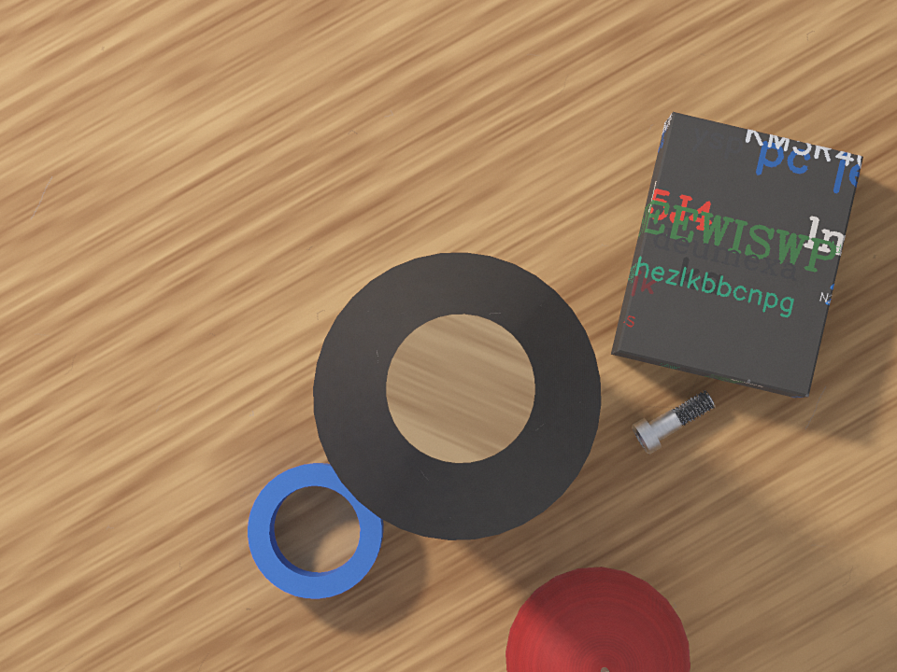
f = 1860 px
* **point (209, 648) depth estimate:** 670 mm
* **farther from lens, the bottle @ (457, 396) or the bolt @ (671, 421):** the bolt
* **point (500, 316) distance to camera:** 451 mm
